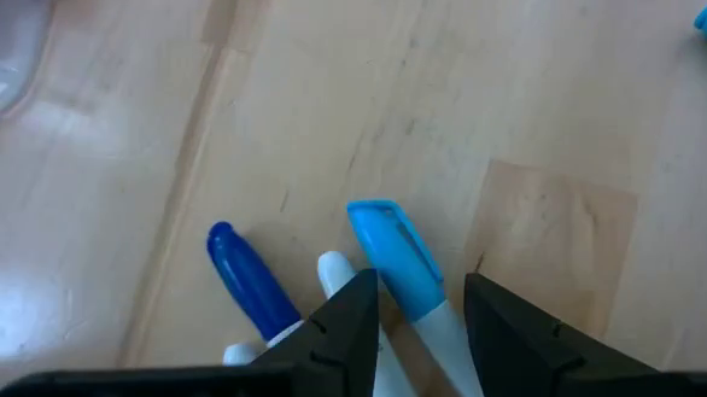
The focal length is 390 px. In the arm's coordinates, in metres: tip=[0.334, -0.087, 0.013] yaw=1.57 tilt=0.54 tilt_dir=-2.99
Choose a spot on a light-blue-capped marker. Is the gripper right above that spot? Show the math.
Light-blue-capped marker: at (395, 251)
Where the gripper would land: (425, 289)
Error right in the image ≈ -0.008 m
Error up in the image ≈ 0.010 m
Image right, in the arm's axes = (cos(yaw), sin(yaw)) = (cos(1.57), sin(1.57)) = (0.001, 1.000)
Image up, in the arm's axes = (-sin(yaw), cos(yaw)) = (-1.000, 0.001)
Move = error right · image right + error up · image up = -0.008 · (0.001, 1.000) + 0.010 · (-1.000, 0.001) = (-0.010, -0.008) m
Goal = tip + move = (0.334, -0.087) + (-0.010, -0.008) = (0.324, -0.095) m
Distance to move = √((-0.010)² + (-0.008)²) = 0.013 m
Lined up (within 0.02 m)? 0.013 < 0.02, so yes
